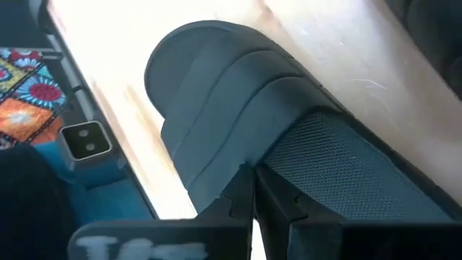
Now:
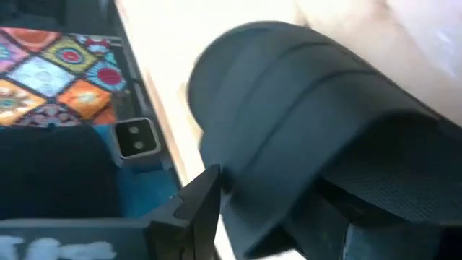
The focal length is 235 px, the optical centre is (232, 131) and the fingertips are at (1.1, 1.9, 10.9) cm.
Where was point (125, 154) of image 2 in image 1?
[78, 157]
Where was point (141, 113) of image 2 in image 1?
[88, 119]
